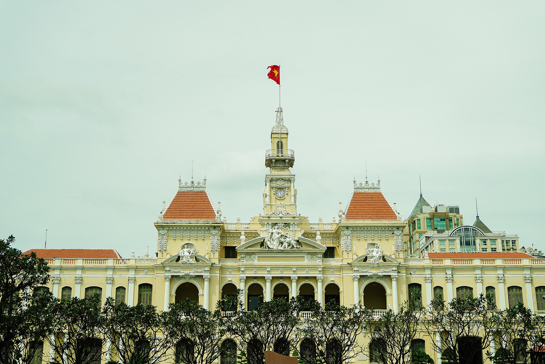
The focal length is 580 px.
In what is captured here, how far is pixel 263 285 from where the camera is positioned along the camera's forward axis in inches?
2170

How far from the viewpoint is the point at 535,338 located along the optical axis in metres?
38.4

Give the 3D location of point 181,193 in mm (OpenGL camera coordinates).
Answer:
(-9395, -1223, -59852)

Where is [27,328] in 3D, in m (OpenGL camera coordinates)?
(-13.09, -7.83, -31.04)

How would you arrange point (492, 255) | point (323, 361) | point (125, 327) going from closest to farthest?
point (125, 327) → point (323, 361) → point (492, 255)

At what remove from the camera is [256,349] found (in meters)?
41.2

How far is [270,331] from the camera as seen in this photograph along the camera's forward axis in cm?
4341

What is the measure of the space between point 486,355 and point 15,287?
4132 centimetres

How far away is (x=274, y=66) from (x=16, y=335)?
132ft

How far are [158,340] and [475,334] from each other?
28.3 metres

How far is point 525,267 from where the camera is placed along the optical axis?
184ft

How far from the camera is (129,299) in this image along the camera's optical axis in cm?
5459

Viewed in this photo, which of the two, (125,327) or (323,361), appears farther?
(323,361)

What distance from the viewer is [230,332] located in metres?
46.3

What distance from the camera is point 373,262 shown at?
55.0m

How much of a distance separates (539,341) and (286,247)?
24.5m

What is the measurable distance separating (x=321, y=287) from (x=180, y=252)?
45.0 ft

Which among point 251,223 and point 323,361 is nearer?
point 323,361

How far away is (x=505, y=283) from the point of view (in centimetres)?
5588

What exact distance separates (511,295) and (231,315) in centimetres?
2840

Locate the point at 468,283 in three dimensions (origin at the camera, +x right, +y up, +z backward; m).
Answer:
(19.03, -9.82, -55.95)

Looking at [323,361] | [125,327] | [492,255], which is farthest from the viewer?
[492,255]
